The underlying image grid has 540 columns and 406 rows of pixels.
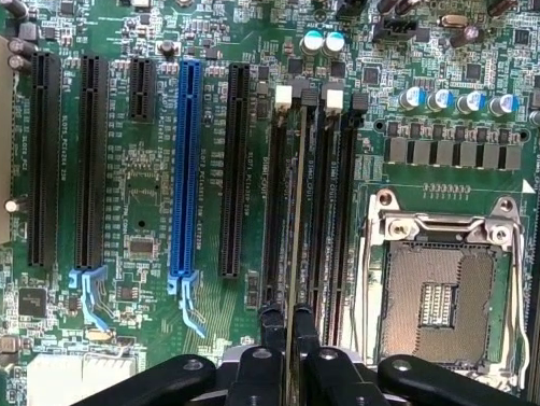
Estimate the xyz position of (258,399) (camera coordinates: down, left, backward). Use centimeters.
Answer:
(4.1, 0.2, -8.7)

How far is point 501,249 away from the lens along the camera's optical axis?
0.195m

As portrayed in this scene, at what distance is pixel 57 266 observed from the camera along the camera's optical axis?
0.183 meters

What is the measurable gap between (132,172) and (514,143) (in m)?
0.171

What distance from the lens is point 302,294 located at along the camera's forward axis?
0.619 feet

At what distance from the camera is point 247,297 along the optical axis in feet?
0.622

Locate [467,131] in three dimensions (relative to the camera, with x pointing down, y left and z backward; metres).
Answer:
(-0.032, -0.088, -0.192)

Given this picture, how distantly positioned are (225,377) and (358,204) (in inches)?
4.24

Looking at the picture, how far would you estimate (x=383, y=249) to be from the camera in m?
0.192

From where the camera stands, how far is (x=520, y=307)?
0.636ft

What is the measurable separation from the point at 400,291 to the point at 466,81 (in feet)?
0.322

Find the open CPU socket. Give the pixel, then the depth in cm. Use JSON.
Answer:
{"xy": [440, 305], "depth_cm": 19.5}

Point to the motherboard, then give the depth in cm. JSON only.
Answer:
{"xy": [145, 186], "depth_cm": 18.4}

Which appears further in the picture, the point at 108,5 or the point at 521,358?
the point at 521,358

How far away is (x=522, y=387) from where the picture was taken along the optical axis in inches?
7.79

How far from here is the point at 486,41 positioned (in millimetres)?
190

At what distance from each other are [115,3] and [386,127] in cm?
12.9
